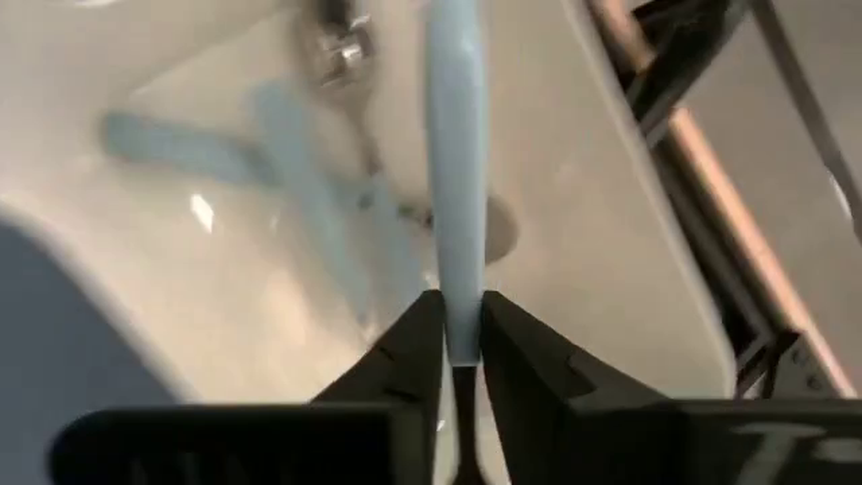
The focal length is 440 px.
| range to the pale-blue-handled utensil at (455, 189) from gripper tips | 3.9 cm. |
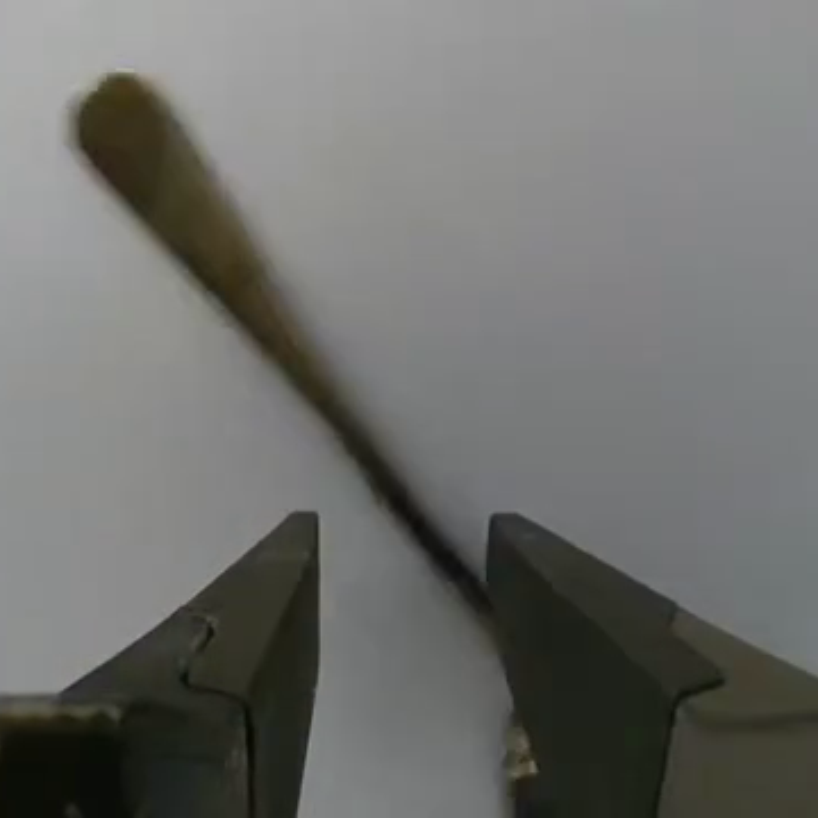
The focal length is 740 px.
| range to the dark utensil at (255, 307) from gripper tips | 4.7 cm. |
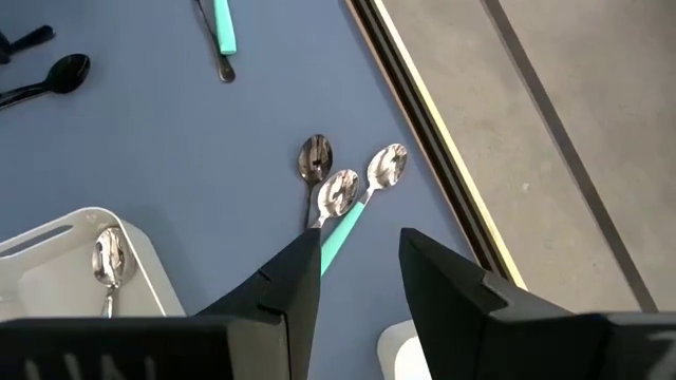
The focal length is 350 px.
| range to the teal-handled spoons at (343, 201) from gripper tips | 27.8 cm. |
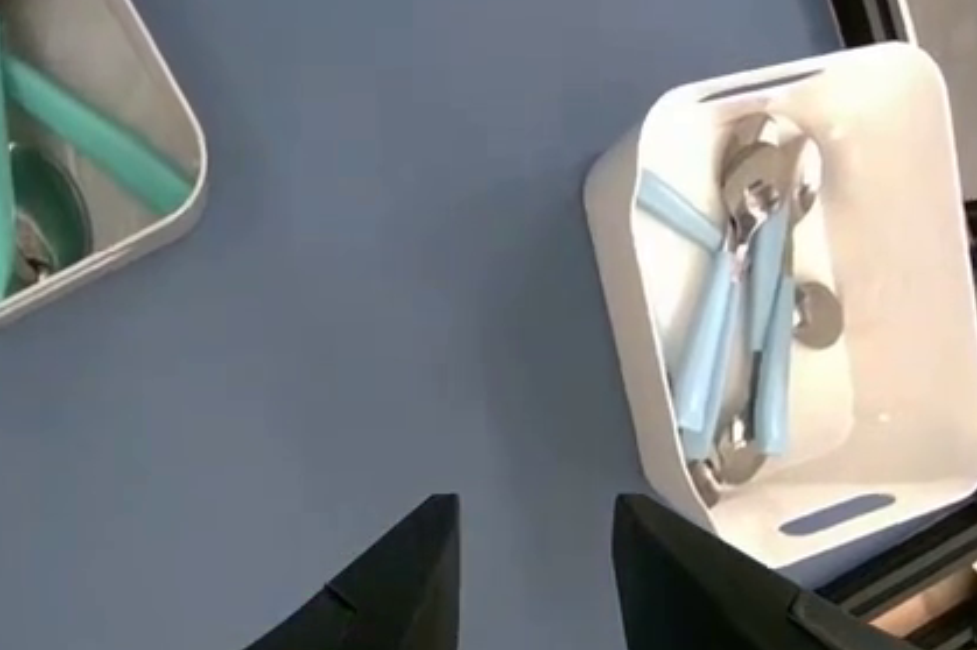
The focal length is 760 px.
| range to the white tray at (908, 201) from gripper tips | 30.8 cm. |
